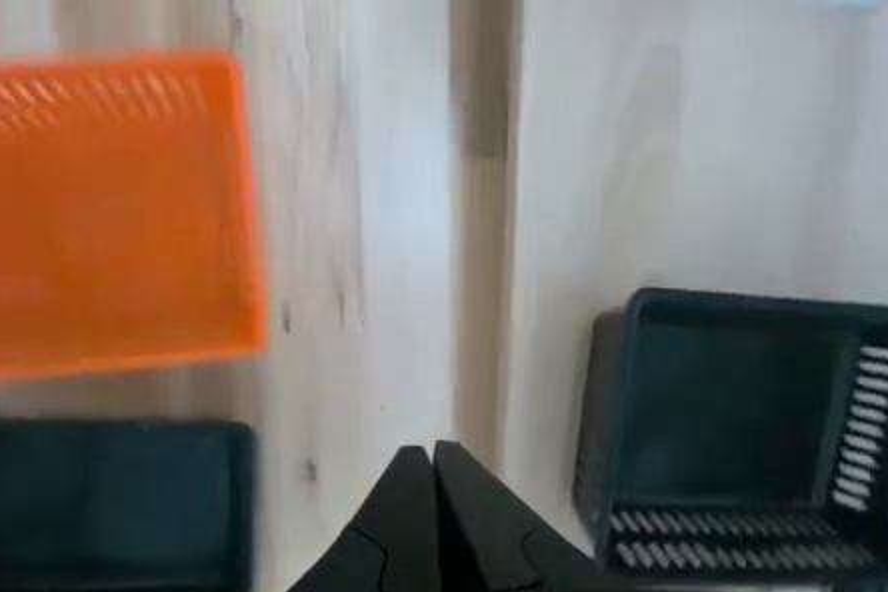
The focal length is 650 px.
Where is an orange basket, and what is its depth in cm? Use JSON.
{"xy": [39, 187], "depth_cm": 28.6}
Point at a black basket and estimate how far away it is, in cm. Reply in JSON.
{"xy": [31, 513], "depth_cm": 31.3}
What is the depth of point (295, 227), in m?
0.30
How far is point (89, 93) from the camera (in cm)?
26.9
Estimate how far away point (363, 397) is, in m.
0.32
